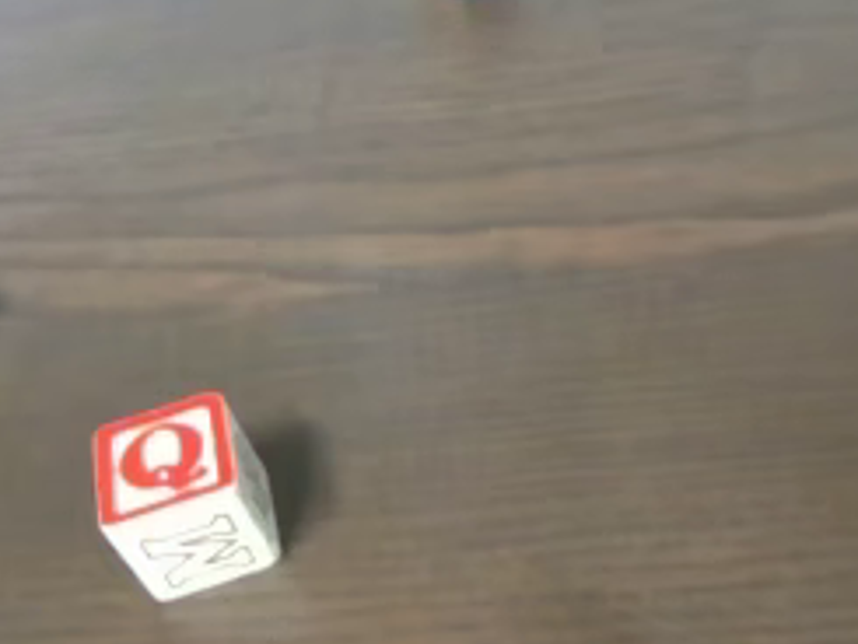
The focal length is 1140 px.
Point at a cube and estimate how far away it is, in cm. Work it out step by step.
Position in the image: (187, 509)
Edge pixels: (154, 412), (209, 585)
Span in pixels = sqrt((209 - 154)^2 + (585 - 412)^2) = 182 px
Physical span: about 4.1 cm
Depth = focal length * physical span / span in pixels = 1140 * 4.1 / 182 = 25.7 cm
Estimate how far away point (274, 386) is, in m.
0.298
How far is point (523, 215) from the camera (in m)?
0.329
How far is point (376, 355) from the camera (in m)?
0.301
